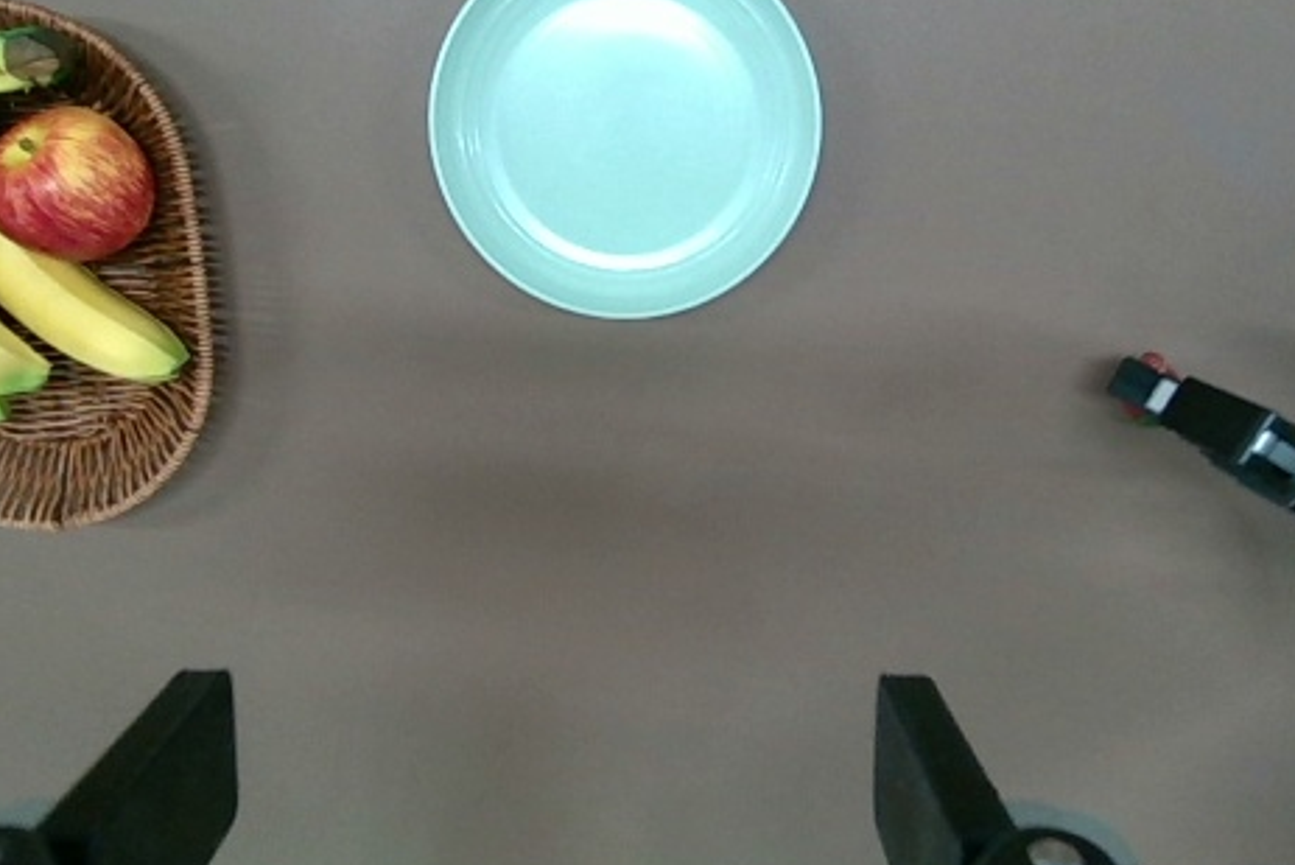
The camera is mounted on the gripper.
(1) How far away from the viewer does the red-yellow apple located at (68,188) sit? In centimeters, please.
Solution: 50.5 cm.
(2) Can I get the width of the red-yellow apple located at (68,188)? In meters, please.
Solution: 0.075 m.
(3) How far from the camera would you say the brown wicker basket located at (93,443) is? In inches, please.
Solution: 23.6 in.
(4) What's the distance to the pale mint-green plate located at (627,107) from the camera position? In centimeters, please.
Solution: 56.5 cm.
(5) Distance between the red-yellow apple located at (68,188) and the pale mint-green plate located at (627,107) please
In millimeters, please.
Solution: 273 mm.
